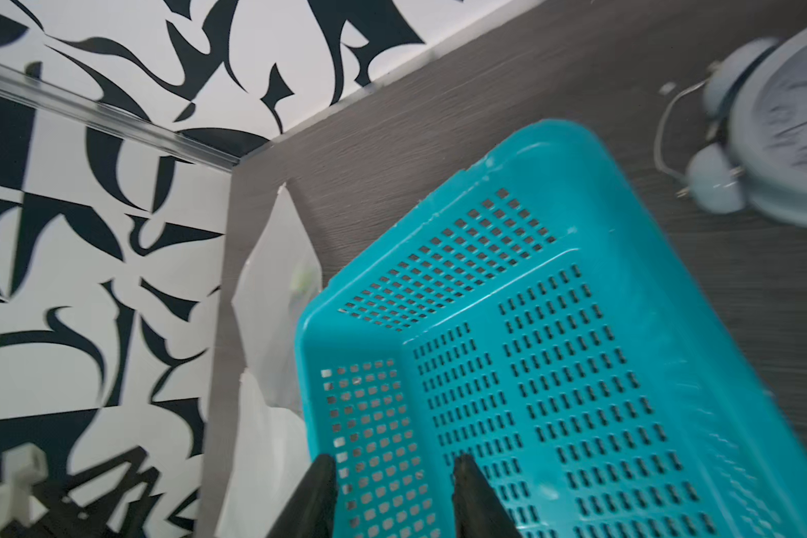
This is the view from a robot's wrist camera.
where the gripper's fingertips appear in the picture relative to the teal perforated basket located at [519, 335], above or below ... Below.
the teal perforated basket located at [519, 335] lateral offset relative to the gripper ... Right: 90 millimetres.
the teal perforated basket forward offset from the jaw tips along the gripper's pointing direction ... 157 millimetres.
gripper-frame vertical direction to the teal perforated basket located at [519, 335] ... Down.
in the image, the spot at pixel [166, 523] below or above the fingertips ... Below.
